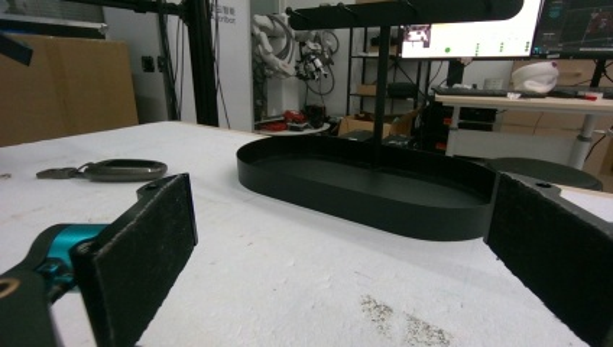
**Any idea how far point [269, 151] is from the key fob at [119, 169] in mm? (Use "not visible" if it's out of view.)**
185mm

**At which pixel can you see the tray, and how far away, in mm? (Use "not visible" if it's out of view.)**
[362, 203], 264mm

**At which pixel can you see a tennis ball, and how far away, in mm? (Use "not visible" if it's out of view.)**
not visible

**Find the distance between point [71, 175] and point [294, 281]. (in mm)**
332mm

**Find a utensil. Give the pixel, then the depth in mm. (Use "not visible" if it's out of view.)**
not visible

